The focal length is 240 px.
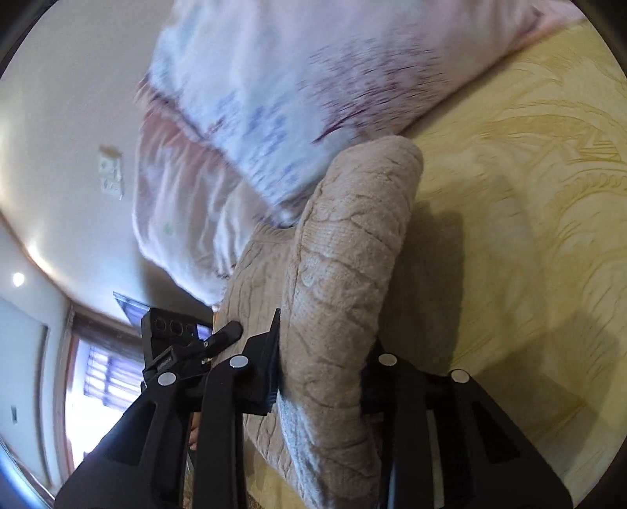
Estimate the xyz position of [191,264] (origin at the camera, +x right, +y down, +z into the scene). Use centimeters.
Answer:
(-26.4, 1.9, 47.9)

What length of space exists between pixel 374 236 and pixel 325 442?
0.230ft

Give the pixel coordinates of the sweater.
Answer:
[345,266]

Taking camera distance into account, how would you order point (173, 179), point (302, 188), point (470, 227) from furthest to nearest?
point (173, 179) > point (302, 188) > point (470, 227)

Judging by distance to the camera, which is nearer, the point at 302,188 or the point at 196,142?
the point at 302,188

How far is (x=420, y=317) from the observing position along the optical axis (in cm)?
12.9

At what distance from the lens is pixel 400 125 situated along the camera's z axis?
175 mm

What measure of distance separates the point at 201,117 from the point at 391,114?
0.244m

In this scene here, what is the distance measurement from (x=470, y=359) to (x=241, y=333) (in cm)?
18.2

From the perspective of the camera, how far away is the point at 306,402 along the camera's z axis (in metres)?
0.068

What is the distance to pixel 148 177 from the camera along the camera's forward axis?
35.5 centimetres

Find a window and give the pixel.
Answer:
[106,380]

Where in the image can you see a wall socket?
(111, 172)

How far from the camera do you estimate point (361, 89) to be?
5.97 inches

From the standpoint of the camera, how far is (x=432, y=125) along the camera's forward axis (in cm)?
16.4

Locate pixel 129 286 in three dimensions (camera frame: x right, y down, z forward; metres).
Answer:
(-1.030, 0.173, 1.065)

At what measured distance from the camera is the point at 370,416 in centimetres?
6.6

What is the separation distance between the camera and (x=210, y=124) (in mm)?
264

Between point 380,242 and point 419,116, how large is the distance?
16.2 cm

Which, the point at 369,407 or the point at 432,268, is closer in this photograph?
the point at 369,407
